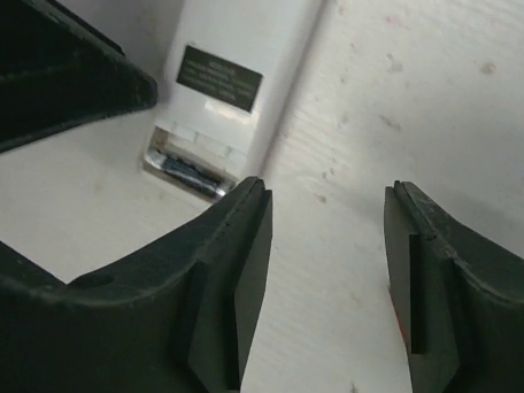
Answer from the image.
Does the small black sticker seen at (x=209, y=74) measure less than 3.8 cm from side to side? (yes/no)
yes
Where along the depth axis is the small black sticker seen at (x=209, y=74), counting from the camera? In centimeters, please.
I'd estimate 21 cm.
